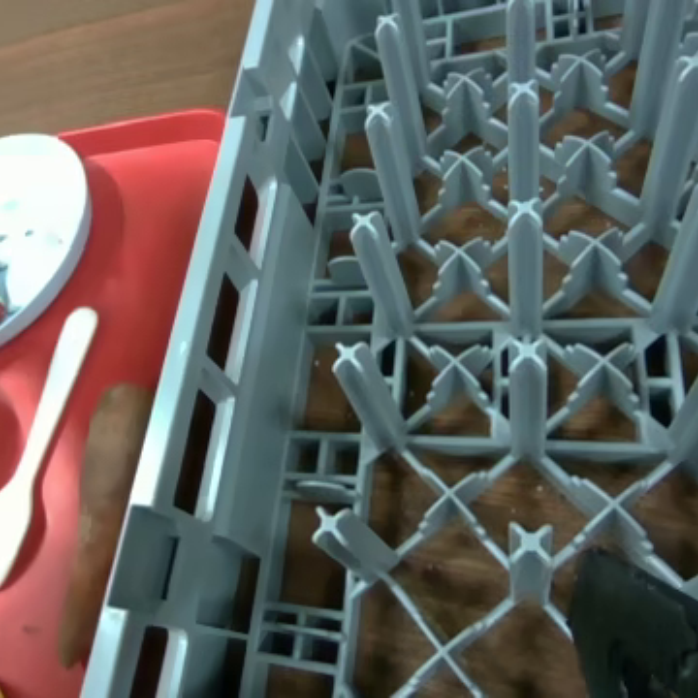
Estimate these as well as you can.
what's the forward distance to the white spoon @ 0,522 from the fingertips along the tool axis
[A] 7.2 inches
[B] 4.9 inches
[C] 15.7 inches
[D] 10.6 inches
A
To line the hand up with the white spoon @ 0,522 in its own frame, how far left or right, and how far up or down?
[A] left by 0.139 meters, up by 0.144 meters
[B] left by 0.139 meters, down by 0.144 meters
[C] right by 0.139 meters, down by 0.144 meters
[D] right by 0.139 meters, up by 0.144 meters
B
